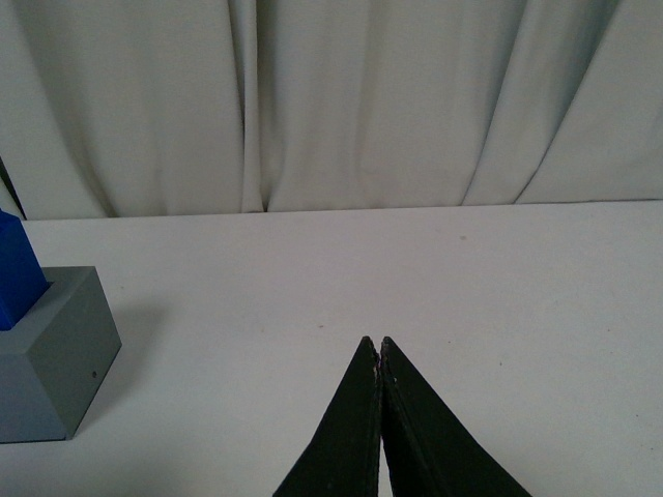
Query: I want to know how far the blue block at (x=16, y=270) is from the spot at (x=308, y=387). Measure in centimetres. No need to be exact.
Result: About 21 cm apart.
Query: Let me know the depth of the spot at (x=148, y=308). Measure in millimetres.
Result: I'd estimate 406 mm.
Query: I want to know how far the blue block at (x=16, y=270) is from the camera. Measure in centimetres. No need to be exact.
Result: The blue block at (x=16, y=270) sits about 26 cm away.
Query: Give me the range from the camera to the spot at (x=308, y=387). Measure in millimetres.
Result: About 320 mm from the camera.
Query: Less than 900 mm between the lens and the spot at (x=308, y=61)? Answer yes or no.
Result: yes
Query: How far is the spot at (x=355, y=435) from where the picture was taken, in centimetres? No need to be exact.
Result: The spot at (x=355, y=435) sits about 7 cm away.
